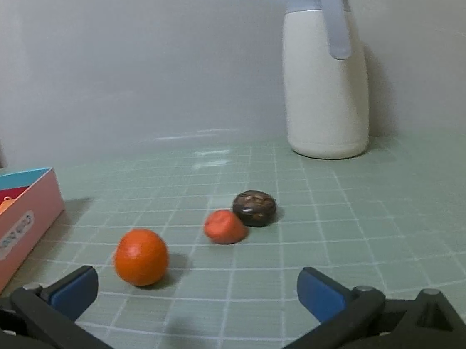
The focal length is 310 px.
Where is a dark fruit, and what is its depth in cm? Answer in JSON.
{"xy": [254, 208], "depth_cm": 26.9}
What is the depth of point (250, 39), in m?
0.47
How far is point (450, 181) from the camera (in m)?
0.29
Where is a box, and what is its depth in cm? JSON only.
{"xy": [15, 238], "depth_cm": 25.8}
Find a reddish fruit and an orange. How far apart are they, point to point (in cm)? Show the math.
Reddish fruit: pixel (225, 227), depth ≈ 25.0 cm
Orange: pixel (141, 257), depth ≈ 20.5 cm
Offset across the image ≈ 6.3 cm
Depth offset = 25.0 − 20.5 = 4.5 cm
Straight-line distance = √(offset across the image² + depth offset²) = √(6.3² + 4.5²) = 7.7 cm
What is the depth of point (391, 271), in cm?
18.7
